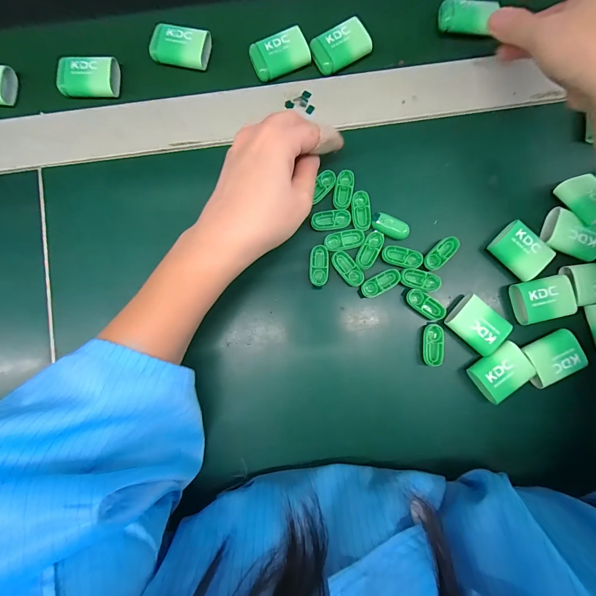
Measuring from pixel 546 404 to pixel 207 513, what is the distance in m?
0.278

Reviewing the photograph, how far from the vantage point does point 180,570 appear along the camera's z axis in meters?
0.171

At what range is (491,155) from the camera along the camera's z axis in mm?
282

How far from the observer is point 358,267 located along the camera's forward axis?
0.265m

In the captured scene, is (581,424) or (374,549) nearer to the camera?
(374,549)

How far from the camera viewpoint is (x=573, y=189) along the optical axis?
26.0 centimetres

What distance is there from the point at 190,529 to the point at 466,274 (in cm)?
28.7

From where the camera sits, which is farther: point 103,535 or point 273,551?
point 273,551

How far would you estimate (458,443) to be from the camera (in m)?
0.259

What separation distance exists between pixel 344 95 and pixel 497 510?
0.341 metres

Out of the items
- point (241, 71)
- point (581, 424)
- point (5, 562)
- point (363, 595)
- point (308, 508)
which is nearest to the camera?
point (5, 562)

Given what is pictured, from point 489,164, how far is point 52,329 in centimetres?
41.3

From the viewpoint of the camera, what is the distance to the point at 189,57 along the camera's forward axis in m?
0.283

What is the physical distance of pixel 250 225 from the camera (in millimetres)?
192

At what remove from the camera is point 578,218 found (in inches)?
10.18

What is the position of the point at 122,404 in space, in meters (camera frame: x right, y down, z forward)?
(-0.106, 0.064, 0.187)

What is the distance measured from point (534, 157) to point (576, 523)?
0.928 feet

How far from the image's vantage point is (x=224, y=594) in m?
0.159

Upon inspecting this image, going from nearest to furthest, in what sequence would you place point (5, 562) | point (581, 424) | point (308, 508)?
point (5, 562) < point (308, 508) < point (581, 424)

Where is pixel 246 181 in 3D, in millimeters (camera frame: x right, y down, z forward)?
(-32, -72, 192)

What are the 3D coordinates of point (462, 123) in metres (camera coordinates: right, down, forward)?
(0.148, -0.157, 0.280)

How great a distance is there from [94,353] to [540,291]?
33.4cm

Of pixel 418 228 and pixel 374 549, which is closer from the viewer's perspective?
pixel 374 549
